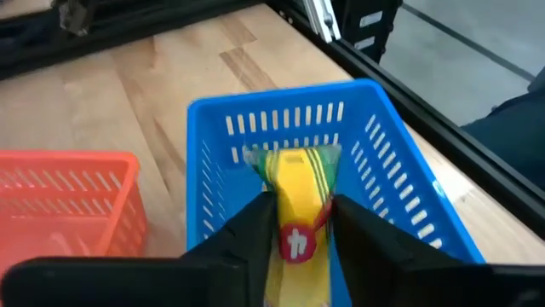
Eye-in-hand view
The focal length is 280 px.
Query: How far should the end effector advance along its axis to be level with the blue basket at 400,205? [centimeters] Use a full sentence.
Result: Only counting the approach direction, the blue basket at 400,205 is forward of the fingertip plane by 2.9 centimeters.
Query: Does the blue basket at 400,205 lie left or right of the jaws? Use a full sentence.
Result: Relative to my fingers, the blue basket at 400,205 is on my right.
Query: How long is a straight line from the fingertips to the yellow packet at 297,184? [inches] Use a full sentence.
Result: The gap from the gripper tips to the yellow packet at 297,184 is around 0.7 inches.
